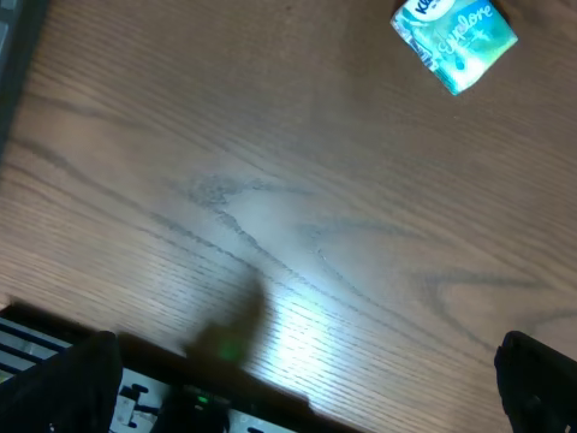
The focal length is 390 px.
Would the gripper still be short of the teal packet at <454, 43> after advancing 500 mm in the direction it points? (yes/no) no
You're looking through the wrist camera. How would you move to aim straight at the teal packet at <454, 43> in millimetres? 106 mm to the right / 62 mm up
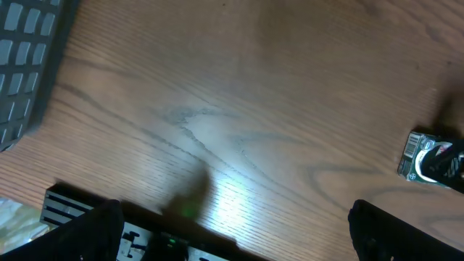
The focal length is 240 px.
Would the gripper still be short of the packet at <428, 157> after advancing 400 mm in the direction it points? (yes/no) no
